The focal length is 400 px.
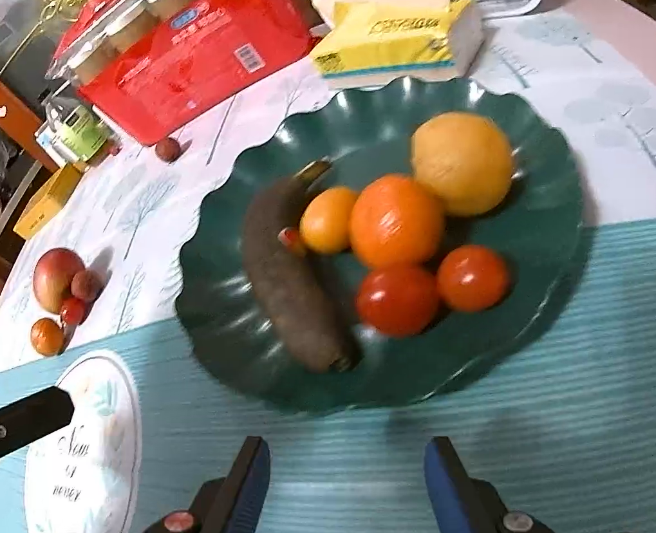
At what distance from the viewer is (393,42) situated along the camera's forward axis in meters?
0.282

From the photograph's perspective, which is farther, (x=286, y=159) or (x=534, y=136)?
(x=286, y=159)

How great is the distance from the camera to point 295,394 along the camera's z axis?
0.163m

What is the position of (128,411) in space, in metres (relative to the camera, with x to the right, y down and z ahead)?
(-0.143, 0.095, 0.238)

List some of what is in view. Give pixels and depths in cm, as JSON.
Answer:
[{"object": "blackened banana", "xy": [286, 286], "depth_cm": 18.4}, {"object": "dark green scalloped plate", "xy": [538, 185], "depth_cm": 17.8}, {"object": "yellow round fruit", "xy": [463, 163], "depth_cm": 16.8}]

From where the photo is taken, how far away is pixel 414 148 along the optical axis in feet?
0.620

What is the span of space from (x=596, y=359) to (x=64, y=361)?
1.388ft

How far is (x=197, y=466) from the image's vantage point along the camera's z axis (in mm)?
188

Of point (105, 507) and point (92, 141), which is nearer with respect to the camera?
point (105, 507)

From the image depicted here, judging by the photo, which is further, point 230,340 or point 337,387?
point 230,340

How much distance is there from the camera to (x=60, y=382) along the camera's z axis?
0.304m

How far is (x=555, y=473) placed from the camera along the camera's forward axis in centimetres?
11.6

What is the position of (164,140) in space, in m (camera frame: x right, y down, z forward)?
(-0.193, -0.158, 0.427)

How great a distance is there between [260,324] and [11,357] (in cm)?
46.8

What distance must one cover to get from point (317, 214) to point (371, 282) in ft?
0.191

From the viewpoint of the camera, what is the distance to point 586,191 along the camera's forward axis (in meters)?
0.182

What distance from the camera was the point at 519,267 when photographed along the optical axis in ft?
0.518

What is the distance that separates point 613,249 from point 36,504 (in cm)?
47.2
